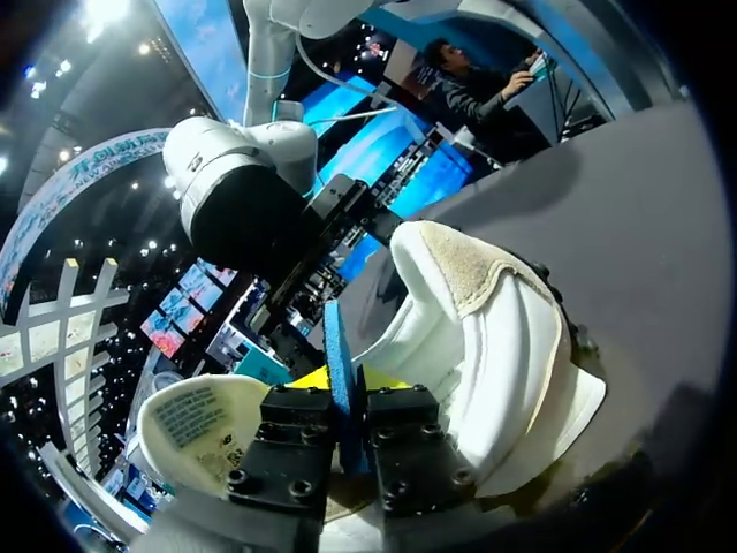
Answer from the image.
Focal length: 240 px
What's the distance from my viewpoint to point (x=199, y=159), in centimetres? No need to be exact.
It's roughly 17 centimeters from the lens.
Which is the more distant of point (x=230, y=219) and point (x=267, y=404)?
Point (x=230, y=219) sits farther back.
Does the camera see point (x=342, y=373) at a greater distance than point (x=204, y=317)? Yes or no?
no
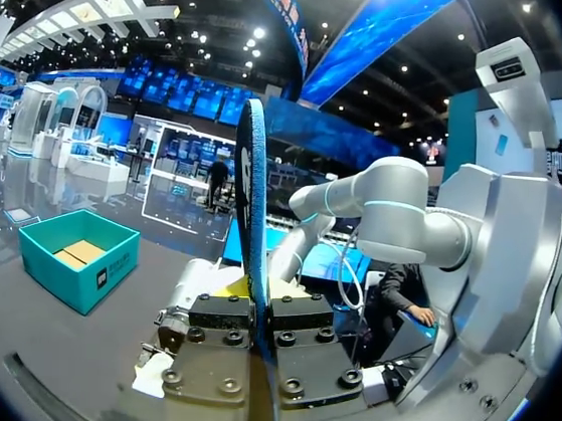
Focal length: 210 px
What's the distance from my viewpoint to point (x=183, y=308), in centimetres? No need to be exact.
It's roughly 39 centimeters from the lens.
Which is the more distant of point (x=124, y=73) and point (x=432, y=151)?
Point (x=432, y=151) sits farther back.
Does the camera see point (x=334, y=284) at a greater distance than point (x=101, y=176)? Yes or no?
no
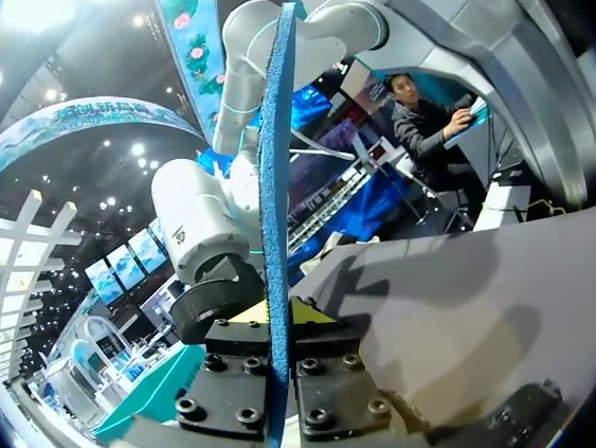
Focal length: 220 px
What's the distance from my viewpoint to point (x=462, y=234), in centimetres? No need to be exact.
It's roughly 31 centimeters from the lens.
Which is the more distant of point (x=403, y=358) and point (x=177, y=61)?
Point (x=177, y=61) sits farther back.
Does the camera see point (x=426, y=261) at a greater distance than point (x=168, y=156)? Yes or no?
no
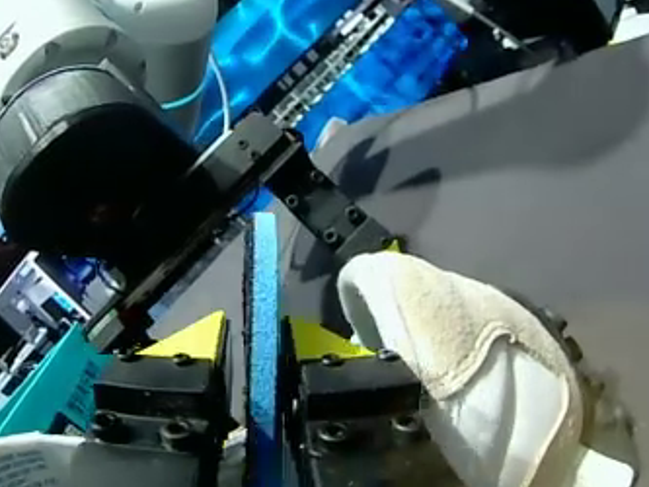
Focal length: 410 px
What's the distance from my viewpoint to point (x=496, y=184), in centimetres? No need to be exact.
It's roughly 30 centimeters from the lens.
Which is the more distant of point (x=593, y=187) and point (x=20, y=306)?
Point (x=20, y=306) sits farther back.
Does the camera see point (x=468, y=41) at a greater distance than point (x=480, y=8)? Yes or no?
yes
